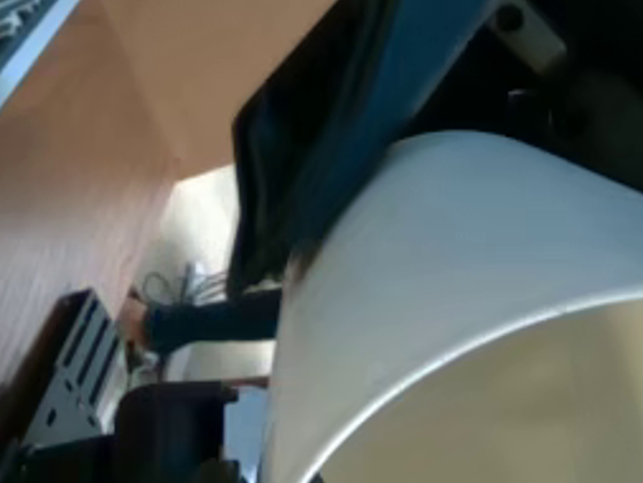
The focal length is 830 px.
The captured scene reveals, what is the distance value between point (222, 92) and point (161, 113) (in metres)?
0.080

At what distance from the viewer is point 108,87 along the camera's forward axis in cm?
86.8

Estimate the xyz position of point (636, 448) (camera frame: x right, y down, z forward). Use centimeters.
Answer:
(4.7, 3.1, 13.1)

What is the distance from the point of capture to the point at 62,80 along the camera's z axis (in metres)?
0.766

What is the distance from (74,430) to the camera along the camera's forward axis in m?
0.589

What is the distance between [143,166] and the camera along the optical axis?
2.960 ft

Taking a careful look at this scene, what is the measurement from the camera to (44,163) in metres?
0.692

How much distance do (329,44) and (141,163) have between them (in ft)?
2.495

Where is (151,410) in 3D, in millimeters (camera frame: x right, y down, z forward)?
(-99, 97, 471)

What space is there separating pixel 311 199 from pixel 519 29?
74 mm

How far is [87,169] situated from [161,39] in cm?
24.0

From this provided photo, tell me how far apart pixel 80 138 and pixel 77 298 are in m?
0.178

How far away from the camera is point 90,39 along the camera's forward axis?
85.5cm

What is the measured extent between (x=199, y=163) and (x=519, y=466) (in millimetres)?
909

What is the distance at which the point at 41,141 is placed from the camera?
70.3cm

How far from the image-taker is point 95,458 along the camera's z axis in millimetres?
485

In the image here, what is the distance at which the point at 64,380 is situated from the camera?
0.595m

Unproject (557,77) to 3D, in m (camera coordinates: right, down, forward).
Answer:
(0.048, -0.034, 0.172)

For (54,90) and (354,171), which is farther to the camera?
(54,90)
